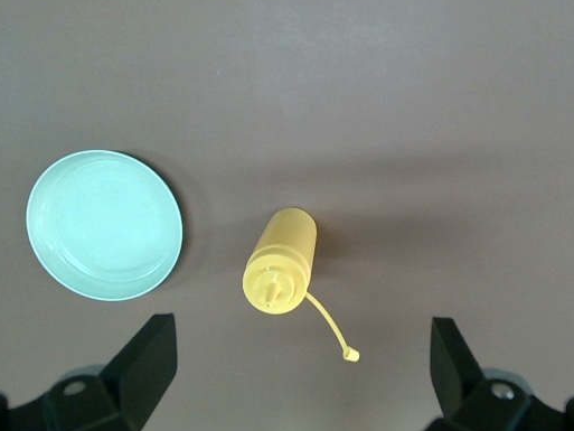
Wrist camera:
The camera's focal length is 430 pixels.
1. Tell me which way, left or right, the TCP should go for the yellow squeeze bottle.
left
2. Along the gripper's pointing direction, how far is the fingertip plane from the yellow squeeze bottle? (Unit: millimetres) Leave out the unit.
228
